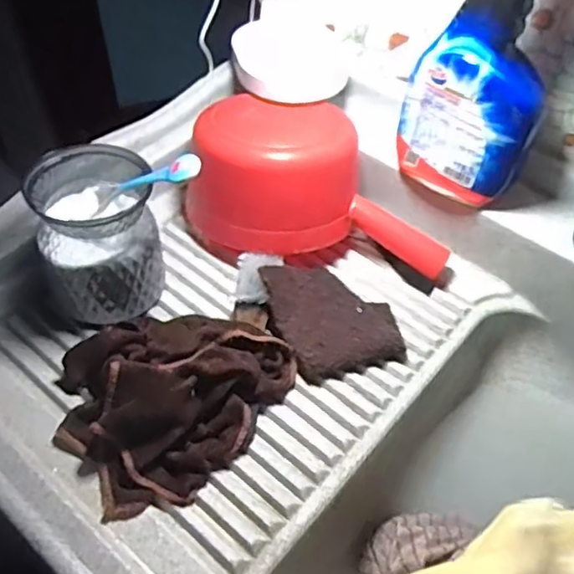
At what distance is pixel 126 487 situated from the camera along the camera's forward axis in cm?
44.1

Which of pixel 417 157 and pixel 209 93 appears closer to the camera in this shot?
pixel 417 157

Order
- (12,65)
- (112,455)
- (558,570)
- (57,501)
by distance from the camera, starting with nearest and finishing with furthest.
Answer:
(558,570)
(57,501)
(112,455)
(12,65)

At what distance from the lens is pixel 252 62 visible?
0.66m

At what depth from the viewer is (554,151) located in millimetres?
605

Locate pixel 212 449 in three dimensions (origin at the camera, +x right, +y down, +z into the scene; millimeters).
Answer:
(-56, 123, 459)

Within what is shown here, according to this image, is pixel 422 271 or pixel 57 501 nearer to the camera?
pixel 57 501

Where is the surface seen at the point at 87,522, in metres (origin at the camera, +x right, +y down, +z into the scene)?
(-0.133, 0.157, 0.404)

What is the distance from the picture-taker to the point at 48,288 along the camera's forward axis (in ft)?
1.78

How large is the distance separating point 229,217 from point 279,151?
0.08 meters

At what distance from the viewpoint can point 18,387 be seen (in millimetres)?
486

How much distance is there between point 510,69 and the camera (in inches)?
20.44

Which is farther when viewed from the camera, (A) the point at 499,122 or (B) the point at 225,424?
(A) the point at 499,122

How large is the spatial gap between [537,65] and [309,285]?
0.29 m

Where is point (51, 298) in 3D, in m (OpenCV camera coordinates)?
(-0.211, 0.010, 0.543)

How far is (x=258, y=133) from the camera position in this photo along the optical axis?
1.942ft

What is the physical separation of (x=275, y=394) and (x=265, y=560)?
13.2cm

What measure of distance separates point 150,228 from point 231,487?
23.1 cm

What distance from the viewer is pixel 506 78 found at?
0.52 meters

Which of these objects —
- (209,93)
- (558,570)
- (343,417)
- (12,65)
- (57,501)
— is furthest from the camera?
(12,65)

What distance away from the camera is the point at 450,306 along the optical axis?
61.0cm

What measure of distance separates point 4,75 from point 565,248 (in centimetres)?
132.8

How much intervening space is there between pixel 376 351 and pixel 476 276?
0.16 meters
